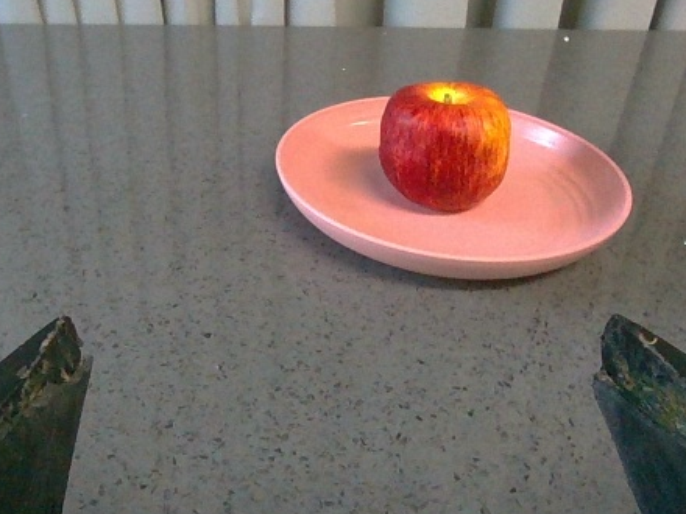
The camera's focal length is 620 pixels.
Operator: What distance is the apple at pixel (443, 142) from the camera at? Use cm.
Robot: 31 centimeters
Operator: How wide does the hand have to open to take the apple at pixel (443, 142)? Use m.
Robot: 0.07 meters
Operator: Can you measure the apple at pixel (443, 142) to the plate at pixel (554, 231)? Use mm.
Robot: 80 millimeters
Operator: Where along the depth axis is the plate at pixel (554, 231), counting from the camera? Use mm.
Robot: 331 millimeters
